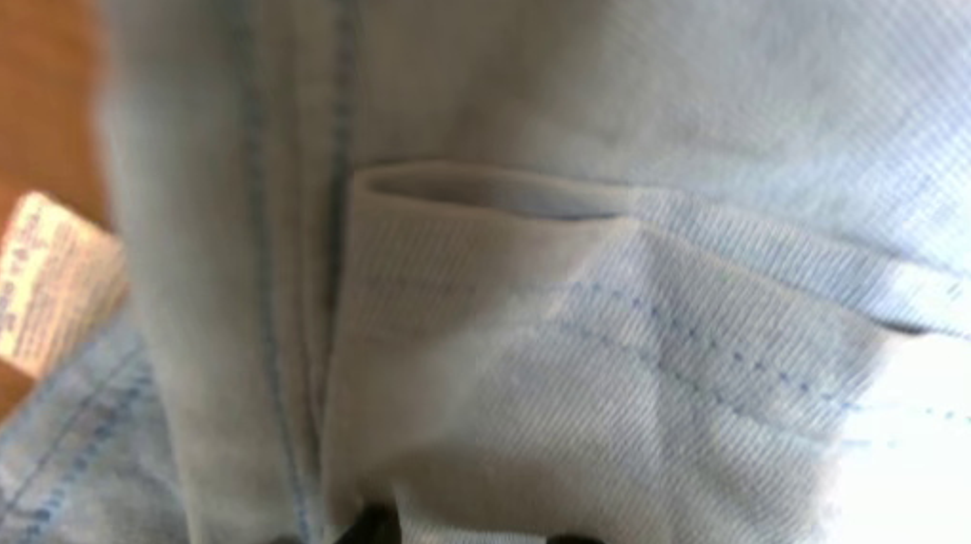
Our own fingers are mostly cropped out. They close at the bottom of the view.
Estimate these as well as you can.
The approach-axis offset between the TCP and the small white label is 1.0 cm.
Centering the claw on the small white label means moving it 5.8 cm to the left and 3.9 cm up.
